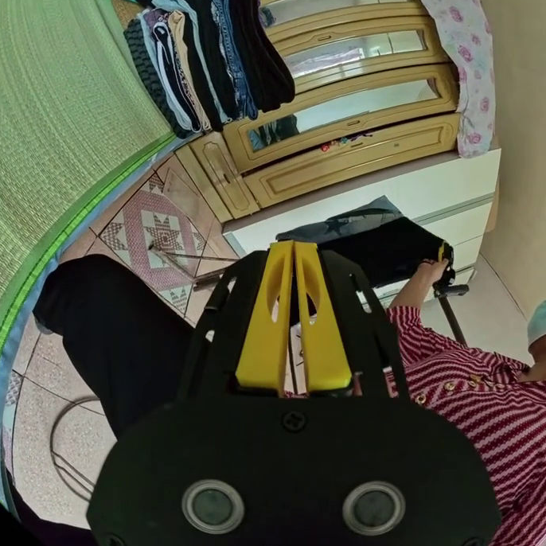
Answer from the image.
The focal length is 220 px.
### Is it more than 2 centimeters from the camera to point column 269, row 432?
Yes

